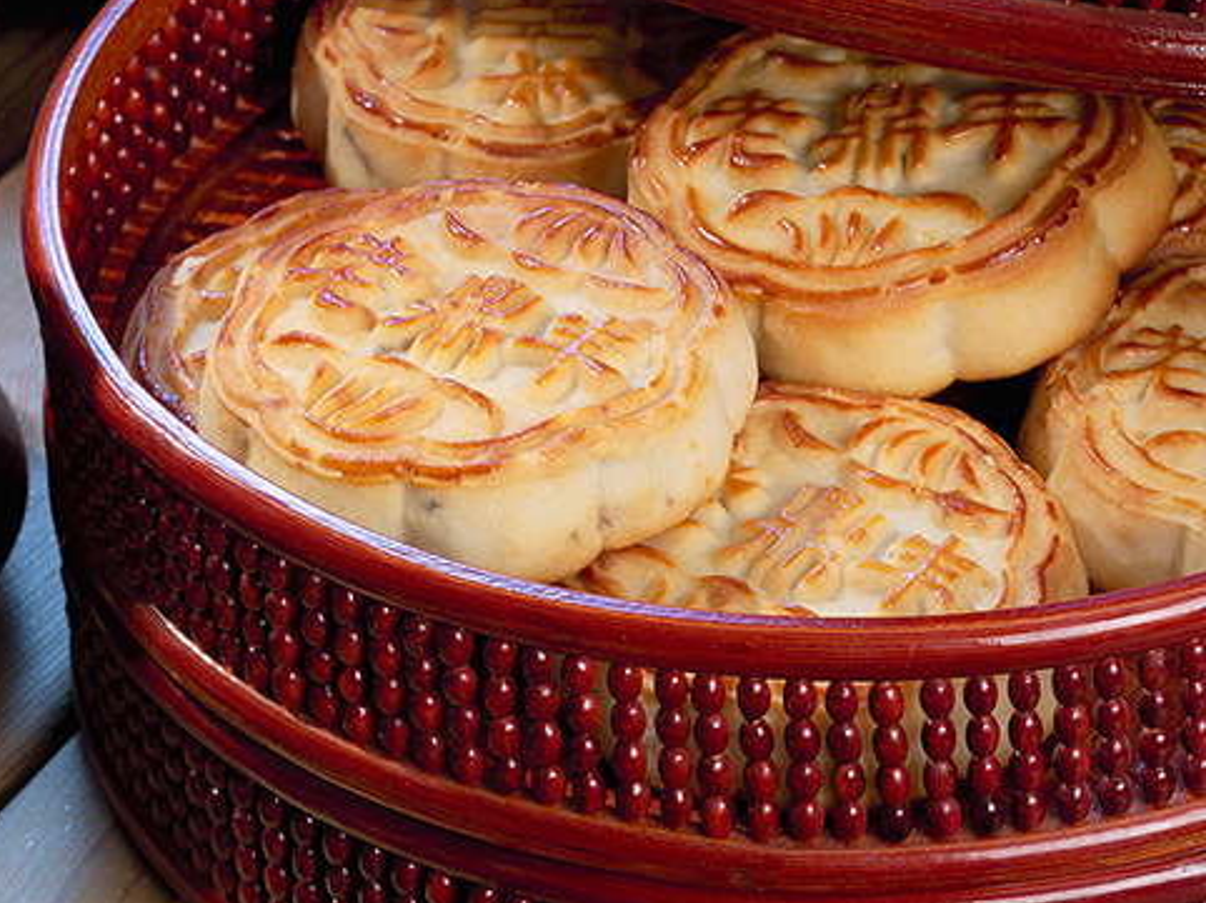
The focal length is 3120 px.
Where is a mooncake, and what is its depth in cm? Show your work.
Pixel: (899, 208)
Opposite edges: (634, 168), (1149, 243)
Span in the image = √((1149 − 634)² + (243 − 168)²) = 520 px
True span ≈ 7.9 cm
Distance from the camera = focal length × true span / span in the image = 3120 × 7.9 / 520 = 47.4 cm
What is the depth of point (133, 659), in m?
0.461
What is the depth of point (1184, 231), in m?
0.495
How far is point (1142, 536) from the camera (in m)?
0.446
